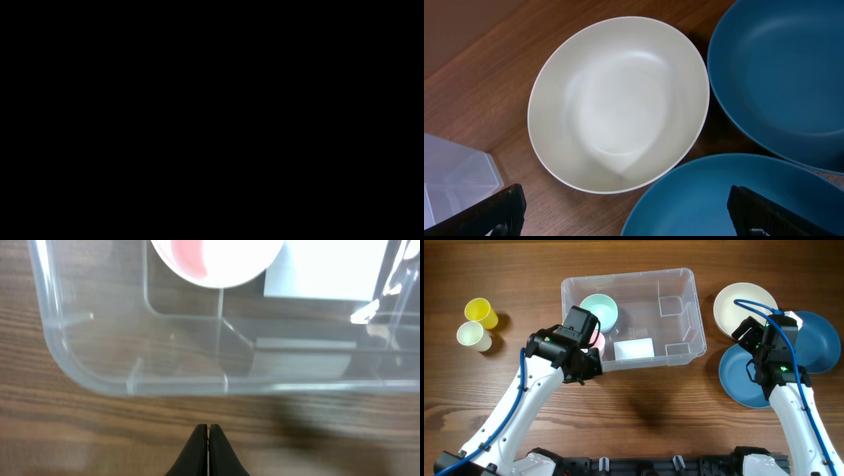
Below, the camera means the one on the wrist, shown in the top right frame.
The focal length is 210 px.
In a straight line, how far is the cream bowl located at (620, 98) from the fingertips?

0.191m

